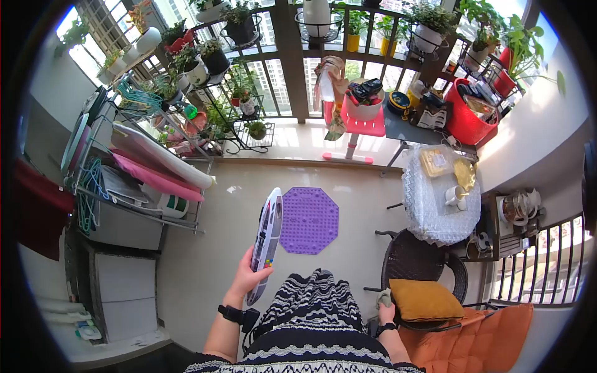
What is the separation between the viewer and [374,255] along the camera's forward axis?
4.330 ft

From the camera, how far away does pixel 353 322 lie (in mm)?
436

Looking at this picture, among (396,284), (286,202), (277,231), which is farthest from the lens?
(286,202)

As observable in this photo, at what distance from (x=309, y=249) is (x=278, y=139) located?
114.9 centimetres

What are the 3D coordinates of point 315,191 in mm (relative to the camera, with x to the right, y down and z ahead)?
(80, 29, 1506)

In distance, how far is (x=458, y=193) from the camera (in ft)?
2.512

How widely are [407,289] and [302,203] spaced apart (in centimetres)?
100.1

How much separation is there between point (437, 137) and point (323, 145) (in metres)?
1.244

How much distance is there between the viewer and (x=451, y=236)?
2.553 ft

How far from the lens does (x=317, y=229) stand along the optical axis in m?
1.422

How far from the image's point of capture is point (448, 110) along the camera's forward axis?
85.8 cm

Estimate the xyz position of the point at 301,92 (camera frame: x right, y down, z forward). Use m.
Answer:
(-0.027, -0.703, 1.295)

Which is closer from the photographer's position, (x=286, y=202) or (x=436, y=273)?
(x=436, y=273)

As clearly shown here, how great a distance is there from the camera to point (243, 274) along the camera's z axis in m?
0.410

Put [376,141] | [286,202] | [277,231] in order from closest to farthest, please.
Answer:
[277,231], [286,202], [376,141]

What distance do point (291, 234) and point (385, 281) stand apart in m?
0.822

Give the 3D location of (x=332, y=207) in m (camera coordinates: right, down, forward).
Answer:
(0.204, 0.150, 1.461)

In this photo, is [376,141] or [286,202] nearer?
[286,202]

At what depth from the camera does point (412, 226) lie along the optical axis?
87.4 centimetres

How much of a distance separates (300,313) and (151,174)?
0.822 metres

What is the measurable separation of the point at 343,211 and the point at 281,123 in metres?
0.969

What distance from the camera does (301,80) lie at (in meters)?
1.173
